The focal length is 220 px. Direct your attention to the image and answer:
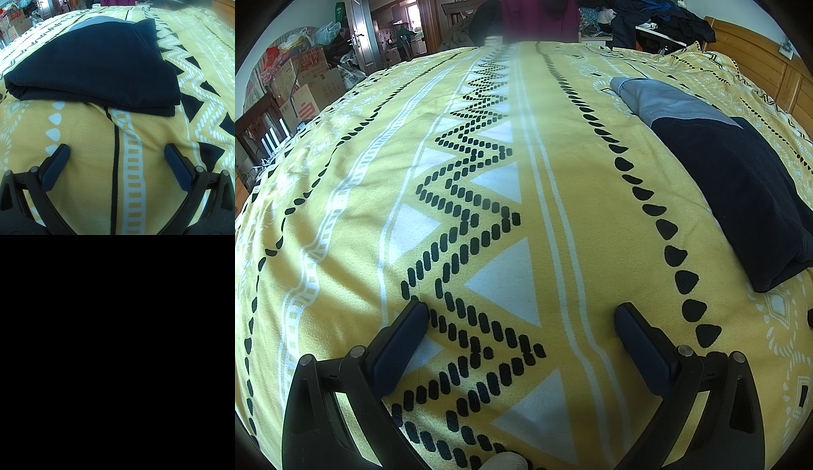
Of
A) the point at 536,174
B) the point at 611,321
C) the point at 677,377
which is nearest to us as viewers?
the point at 677,377

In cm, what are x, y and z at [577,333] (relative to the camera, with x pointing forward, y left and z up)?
(9.7, -2.5, -4.1)

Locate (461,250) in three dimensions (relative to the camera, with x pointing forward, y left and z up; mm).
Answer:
(122, 34, -3)

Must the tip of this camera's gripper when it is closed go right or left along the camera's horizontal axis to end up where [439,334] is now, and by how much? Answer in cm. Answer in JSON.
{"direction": "left", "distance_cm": 4.0}

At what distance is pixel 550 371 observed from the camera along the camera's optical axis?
0.09 m

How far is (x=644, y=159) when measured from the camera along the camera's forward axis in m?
0.17

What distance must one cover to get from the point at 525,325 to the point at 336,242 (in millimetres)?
142

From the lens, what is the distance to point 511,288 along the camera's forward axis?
110 millimetres

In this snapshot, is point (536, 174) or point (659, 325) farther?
point (536, 174)

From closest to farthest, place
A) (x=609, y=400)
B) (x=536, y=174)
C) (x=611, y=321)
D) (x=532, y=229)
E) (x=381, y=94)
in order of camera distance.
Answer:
(x=609, y=400)
(x=611, y=321)
(x=532, y=229)
(x=536, y=174)
(x=381, y=94)

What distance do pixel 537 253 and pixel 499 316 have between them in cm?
4.0

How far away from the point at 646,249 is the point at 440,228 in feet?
0.41

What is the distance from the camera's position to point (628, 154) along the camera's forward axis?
0.18 meters

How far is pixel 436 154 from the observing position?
0.586ft

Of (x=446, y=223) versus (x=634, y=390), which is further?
(x=446, y=223)

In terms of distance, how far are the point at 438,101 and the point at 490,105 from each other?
0.10m

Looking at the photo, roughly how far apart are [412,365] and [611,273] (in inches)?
4.38

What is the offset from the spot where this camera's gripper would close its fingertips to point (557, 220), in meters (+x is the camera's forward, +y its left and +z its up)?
(0.004, -0.020, 0.049)

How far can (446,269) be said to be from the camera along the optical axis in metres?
0.12

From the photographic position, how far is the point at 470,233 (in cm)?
12.8

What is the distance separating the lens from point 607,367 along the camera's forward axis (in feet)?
0.28

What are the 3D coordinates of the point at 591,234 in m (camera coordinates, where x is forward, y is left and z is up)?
(0.129, -0.040, 0.006)

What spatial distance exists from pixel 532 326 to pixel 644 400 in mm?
66

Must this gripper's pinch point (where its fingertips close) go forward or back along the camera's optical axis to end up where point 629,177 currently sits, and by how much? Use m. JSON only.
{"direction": "forward", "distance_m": 0.028}

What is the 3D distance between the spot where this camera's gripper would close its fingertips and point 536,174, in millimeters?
92

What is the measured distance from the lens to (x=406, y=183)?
15.7 cm
